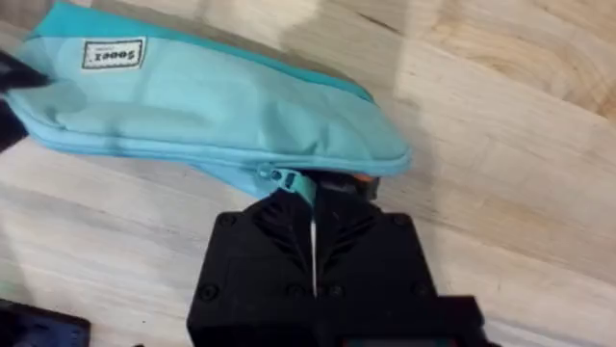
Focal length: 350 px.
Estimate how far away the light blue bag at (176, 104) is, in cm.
19.2
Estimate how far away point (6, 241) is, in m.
0.33
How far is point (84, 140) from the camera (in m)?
0.17
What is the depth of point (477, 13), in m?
0.23
